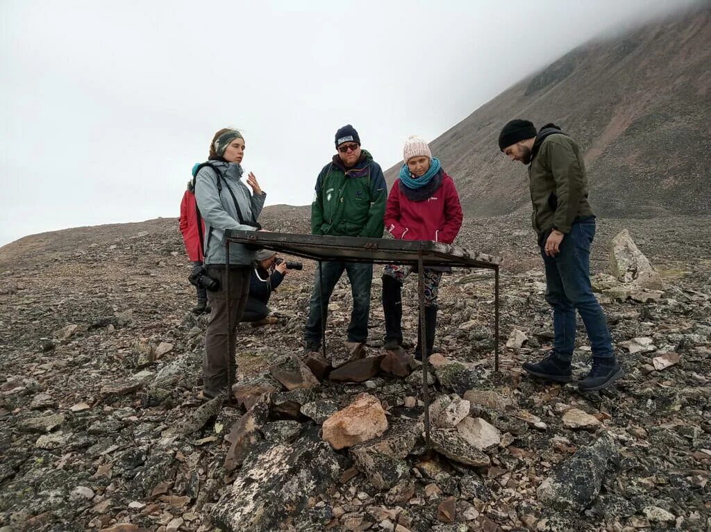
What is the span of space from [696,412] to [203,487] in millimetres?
3758

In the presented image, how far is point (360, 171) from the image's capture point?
470cm

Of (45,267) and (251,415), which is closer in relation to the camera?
(251,415)

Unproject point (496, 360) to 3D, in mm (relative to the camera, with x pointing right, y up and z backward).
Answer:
(1390, -925, -4312)

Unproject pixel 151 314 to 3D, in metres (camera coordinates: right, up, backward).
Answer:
(-3.42, -0.82, -7.36)

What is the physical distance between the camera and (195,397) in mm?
4102

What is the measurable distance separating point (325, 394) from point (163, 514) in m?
1.63

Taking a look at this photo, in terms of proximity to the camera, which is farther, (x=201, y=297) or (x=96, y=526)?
(x=201, y=297)

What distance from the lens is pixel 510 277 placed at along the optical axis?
9641mm

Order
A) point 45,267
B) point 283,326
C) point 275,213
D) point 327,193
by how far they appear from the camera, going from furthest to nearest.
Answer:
1. point 275,213
2. point 45,267
3. point 283,326
4. point 327,193

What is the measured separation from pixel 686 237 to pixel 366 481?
1724cm

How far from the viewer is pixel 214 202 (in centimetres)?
370

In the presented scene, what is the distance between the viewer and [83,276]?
1095 cm

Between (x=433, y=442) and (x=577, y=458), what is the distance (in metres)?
0.91

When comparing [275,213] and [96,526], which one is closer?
[96,526]

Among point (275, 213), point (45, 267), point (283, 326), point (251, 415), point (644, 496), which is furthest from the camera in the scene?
point (275, 213)

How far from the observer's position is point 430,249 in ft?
8.95

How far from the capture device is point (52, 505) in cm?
277

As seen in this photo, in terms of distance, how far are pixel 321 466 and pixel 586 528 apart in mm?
1563

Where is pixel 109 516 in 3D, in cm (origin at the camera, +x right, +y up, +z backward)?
(-151, -153, -268)

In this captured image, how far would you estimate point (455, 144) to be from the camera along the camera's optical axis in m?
77.9

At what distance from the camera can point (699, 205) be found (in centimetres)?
3036

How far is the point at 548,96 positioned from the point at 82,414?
7112cm
